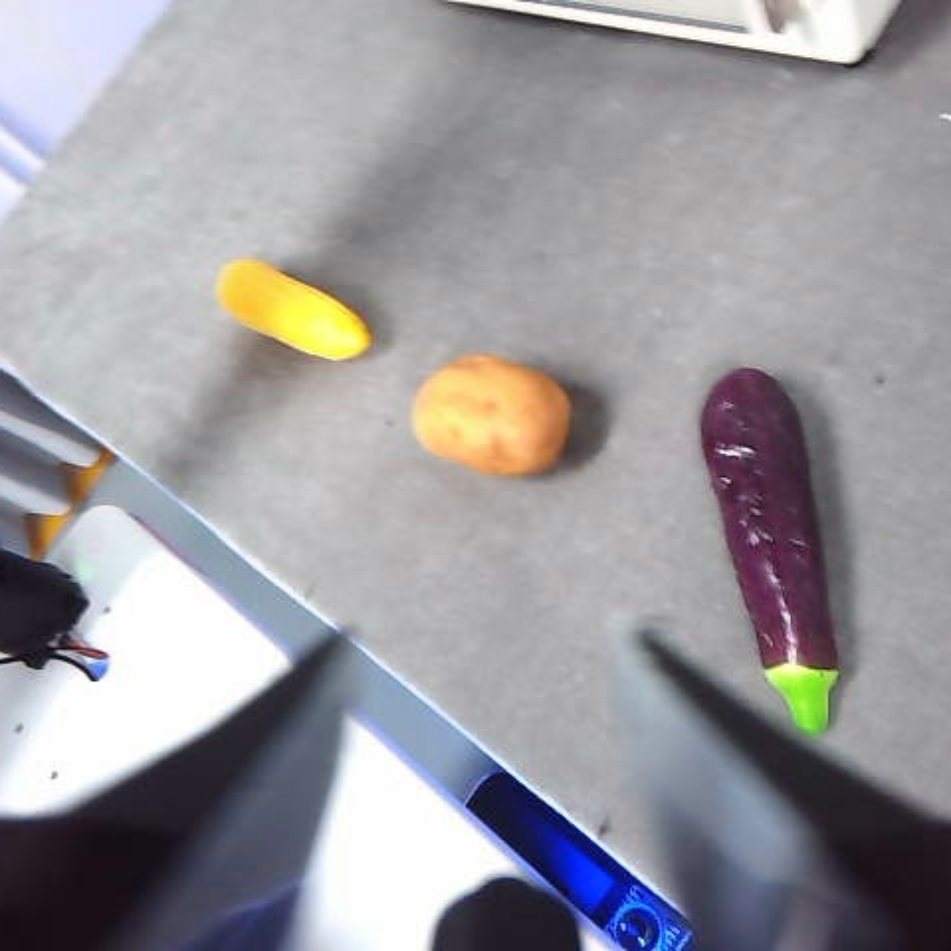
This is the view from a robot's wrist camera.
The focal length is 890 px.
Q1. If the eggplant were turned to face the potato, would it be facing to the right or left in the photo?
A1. Left

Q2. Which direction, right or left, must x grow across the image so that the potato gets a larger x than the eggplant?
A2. Left

